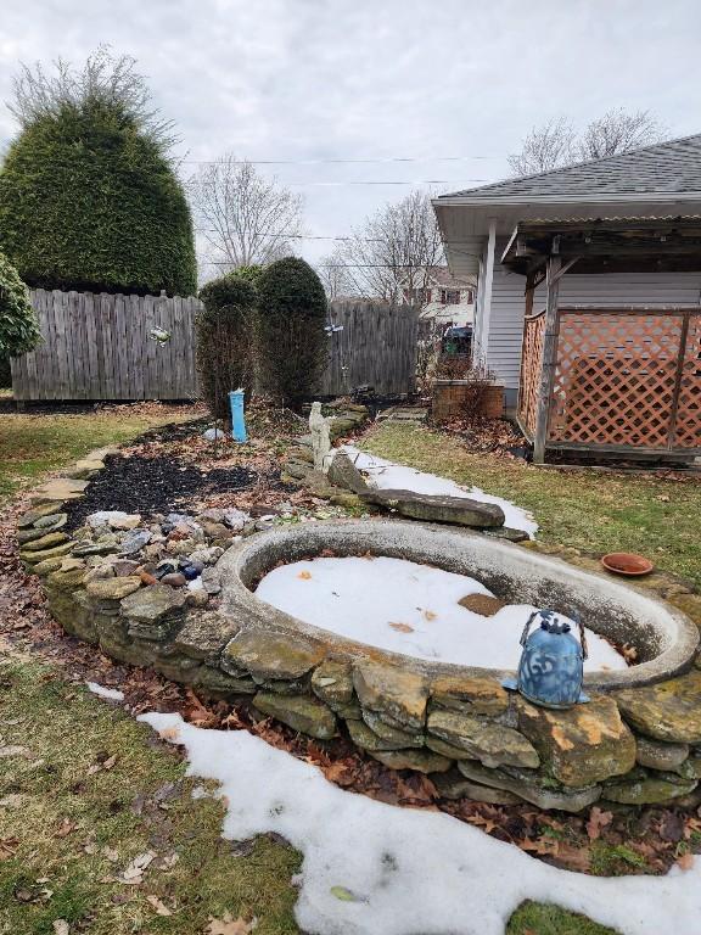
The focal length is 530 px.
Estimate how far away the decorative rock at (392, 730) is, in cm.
180.7
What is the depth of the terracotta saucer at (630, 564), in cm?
283.6
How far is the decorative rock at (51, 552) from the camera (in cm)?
318.9
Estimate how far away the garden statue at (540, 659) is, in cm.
175.1
